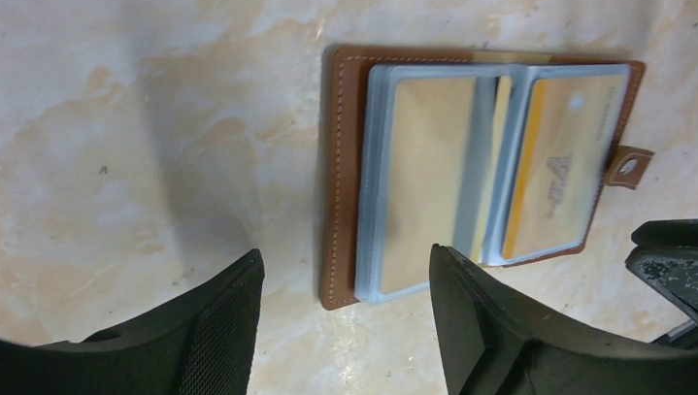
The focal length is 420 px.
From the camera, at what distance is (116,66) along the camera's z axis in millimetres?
115

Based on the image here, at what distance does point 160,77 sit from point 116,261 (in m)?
0.060

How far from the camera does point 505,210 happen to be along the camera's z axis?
18.8 cm

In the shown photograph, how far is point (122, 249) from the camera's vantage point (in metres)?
0.133

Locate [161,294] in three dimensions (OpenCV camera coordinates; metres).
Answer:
(-0.065, 0.034, 0.144)

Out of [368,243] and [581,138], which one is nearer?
[368,243]

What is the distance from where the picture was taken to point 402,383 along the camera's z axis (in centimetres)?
22.5

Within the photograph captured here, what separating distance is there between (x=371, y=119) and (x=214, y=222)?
0.210ft

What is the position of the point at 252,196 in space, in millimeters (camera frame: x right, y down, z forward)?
(-33, 0, 146)

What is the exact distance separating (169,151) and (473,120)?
10.9 cm

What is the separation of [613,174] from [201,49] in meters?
0.189

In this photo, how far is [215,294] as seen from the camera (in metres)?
0.099

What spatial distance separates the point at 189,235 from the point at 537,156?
0.480 ft

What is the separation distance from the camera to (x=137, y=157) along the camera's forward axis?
125 millimetres

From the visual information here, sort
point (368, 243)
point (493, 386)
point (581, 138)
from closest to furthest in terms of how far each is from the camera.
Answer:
point (493, 386)
point (368, 243)
point (581, 138)

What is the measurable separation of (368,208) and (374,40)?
5.9 cm

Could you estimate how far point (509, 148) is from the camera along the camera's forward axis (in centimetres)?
17.5

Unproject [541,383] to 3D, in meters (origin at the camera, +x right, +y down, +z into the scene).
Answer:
(0.030, 0.029, 0.065)

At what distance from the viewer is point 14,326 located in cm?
12.7

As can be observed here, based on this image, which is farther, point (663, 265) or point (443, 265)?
point (663, 265)

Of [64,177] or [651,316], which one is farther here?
[651,316]

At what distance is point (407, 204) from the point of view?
16.1 centimetres

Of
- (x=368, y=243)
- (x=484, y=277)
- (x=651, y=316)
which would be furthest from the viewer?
(x=651, y=316)
